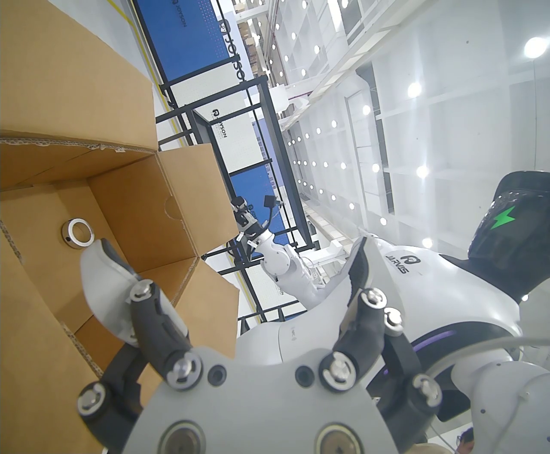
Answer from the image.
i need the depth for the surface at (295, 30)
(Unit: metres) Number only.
5.74

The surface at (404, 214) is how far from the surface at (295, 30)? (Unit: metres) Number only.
6.13

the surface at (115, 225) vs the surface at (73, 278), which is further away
surface at (115, 225)

